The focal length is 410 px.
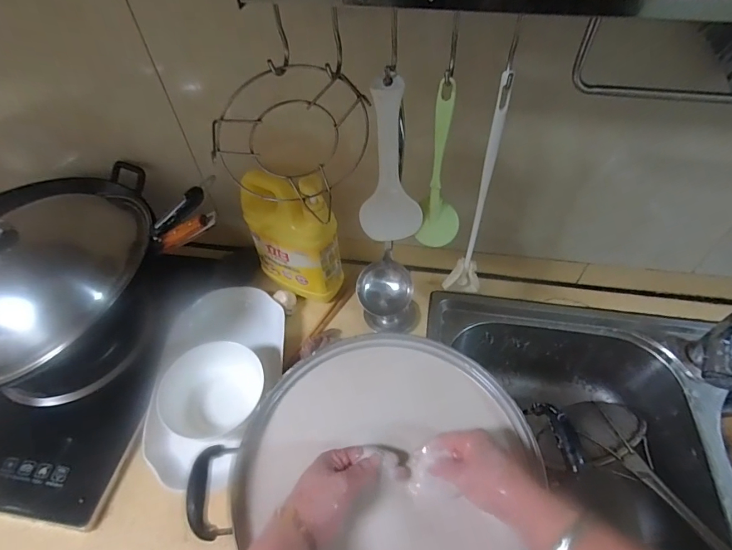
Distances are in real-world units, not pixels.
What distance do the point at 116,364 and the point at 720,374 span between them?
0.921m

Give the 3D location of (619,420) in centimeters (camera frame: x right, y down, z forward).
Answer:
(39.1, 22.5, 62.6)

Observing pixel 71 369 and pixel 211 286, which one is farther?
pixel 211 286

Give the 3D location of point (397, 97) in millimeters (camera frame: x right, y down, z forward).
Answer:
(26, -142, 330)

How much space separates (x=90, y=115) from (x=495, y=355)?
31.72 inches

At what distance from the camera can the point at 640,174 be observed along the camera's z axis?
560mm

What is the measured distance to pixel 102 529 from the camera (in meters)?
0.515

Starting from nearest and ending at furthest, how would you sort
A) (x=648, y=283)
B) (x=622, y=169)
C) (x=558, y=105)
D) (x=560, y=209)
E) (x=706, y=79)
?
(x=706, y=79), (x=558, y=105), (x=622, y=169), (x=560, y=209), (x=648, y=283)

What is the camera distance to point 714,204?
0.566 meters

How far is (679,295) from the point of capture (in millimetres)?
692

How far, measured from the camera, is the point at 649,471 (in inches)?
21.94

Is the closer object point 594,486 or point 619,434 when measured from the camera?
point 619,434

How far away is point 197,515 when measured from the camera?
426 mm

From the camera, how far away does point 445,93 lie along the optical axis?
344 millimetres

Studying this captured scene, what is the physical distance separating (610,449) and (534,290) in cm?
26.0

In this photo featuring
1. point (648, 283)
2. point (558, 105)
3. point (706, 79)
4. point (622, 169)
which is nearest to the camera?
point (706, 79)

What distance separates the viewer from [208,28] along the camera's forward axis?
0.490m

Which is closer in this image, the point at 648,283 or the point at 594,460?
the point at 594,460

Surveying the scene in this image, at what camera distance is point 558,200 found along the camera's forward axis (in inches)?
23.64

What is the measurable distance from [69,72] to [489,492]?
77.1 centimetres

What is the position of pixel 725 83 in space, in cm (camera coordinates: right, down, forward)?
(36.2, -19.3, 41.1)

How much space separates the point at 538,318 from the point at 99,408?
0.742 metres

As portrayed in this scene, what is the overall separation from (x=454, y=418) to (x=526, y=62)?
17.28 inches
